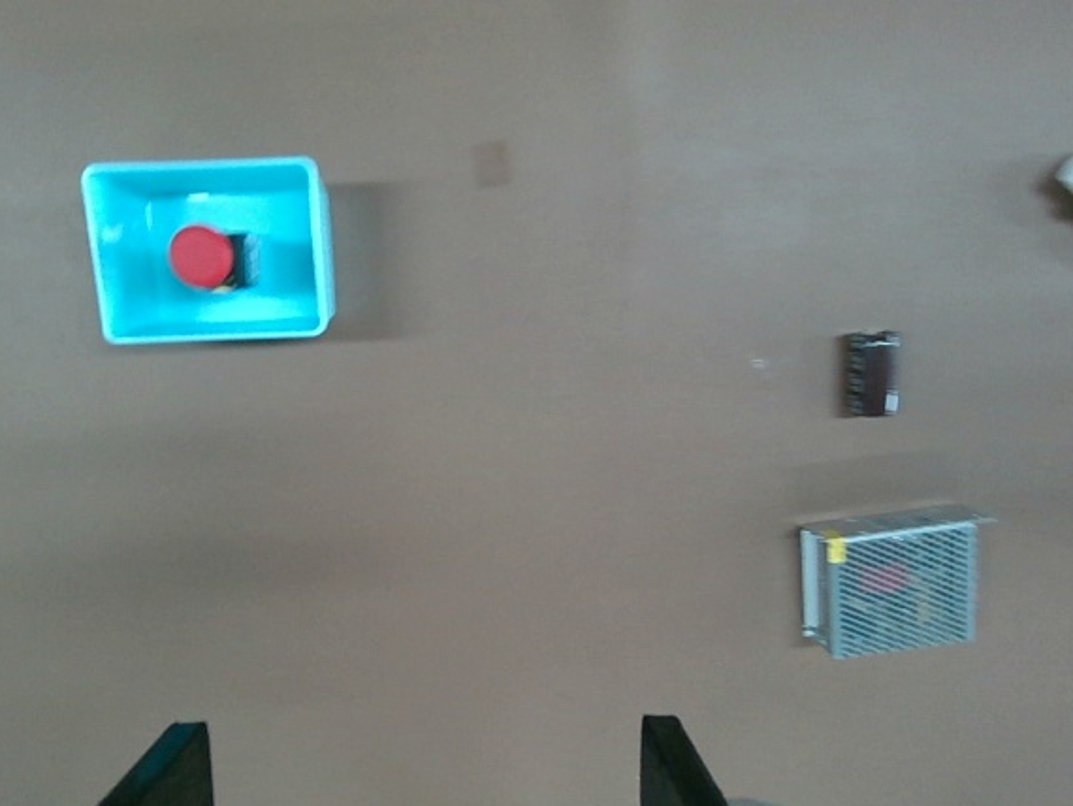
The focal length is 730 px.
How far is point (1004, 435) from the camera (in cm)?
56.1
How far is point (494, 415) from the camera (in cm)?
55.4
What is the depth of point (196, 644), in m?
0.592
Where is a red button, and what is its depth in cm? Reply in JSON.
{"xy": [200, 249], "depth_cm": 44.8}
